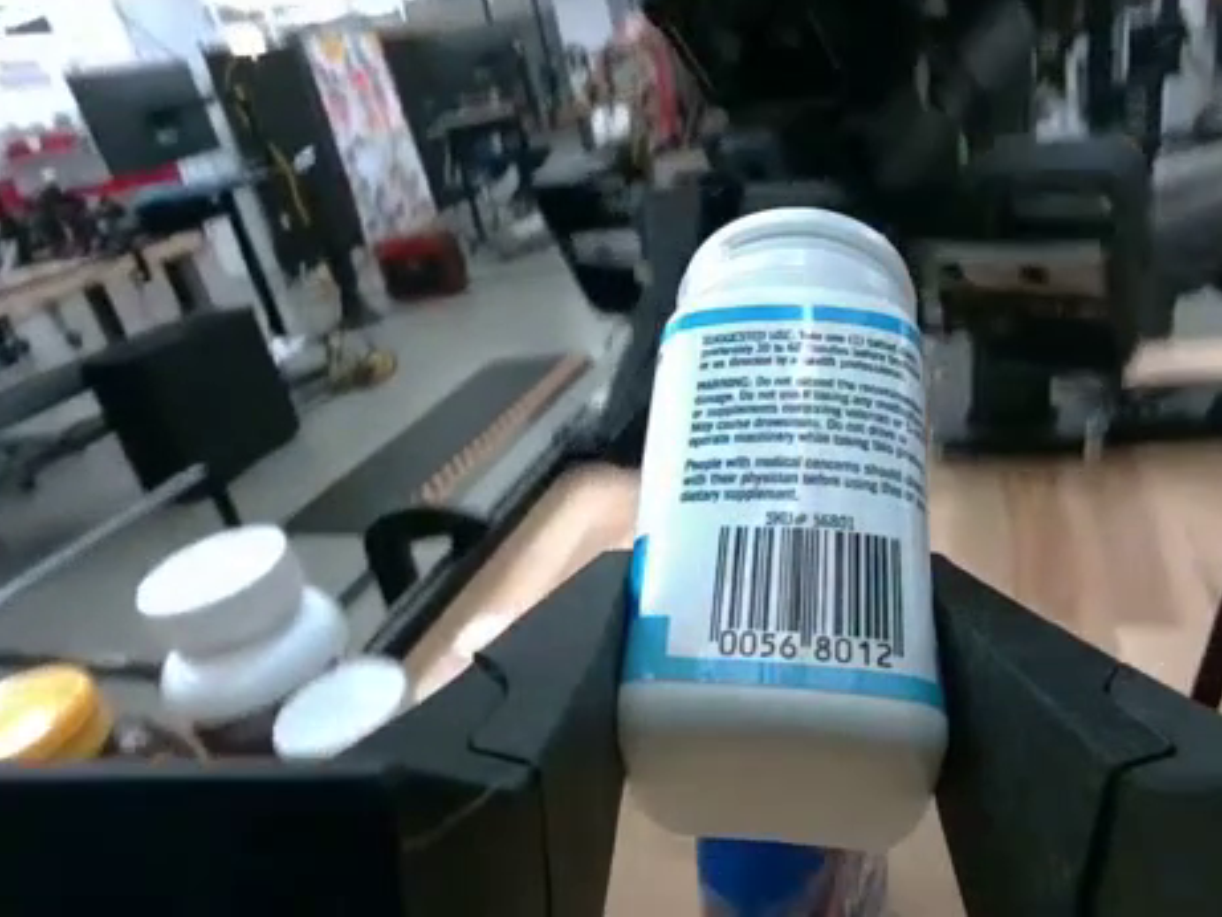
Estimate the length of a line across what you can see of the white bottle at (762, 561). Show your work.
Physical size ≈ 3.2 cm
Endpoints: (632, 561), (929, 561)
Size in the image = 929 - 632 = 297 px
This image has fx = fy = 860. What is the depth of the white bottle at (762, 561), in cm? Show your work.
Depth = focal length × physical size / size in the image = 860 × 3.2 / 297 = 9.3 cm
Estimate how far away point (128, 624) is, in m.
2.309
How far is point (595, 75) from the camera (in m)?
5.041
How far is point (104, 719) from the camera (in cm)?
23.8
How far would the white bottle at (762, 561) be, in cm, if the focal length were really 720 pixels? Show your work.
Depth = focal length × physical size / size in the image = 720 × 3.2 / 297 = 7.8 cm
